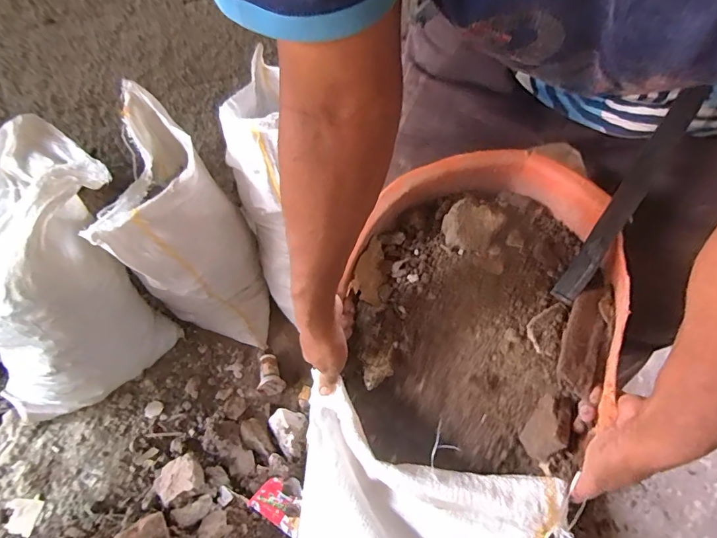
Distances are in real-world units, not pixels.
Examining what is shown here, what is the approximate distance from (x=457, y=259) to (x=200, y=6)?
909mm

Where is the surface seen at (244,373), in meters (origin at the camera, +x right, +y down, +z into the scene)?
(-0.290, 0.261, 1.019)

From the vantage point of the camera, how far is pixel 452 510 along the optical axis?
0.474m

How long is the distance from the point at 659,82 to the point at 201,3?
3.466ft

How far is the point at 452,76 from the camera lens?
1.691 ft

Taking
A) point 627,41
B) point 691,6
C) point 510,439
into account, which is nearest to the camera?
point 691,6

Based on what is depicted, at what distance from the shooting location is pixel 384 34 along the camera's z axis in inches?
10.01

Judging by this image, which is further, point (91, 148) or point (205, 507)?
point (91, 148)

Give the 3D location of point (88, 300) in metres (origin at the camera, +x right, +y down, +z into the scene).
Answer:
(-0.513, 0.060, 0.746)

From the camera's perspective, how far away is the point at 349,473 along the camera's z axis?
1.775 feet

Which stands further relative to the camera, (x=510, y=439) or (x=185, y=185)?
(x=185, y=185)

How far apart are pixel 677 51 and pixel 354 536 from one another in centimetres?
57.8

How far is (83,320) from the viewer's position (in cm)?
74.1

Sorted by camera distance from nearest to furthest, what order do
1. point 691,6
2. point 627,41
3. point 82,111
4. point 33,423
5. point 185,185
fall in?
point 691,6
point 627,41
point 185,185
point 33,423
point 82,111

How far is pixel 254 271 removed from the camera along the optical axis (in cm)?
102.1

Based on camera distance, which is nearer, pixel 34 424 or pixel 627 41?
pixel 627 41

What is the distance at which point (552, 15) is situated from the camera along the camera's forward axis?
0.752 ft

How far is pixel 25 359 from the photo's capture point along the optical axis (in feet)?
2.279

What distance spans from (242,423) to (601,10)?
919mm

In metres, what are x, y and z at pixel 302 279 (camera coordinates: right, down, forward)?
(-0.057, 0.011, 0.414)

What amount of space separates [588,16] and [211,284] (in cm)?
79.9

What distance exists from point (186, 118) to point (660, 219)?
1101mm

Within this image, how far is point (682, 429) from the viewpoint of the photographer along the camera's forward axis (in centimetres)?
35.5
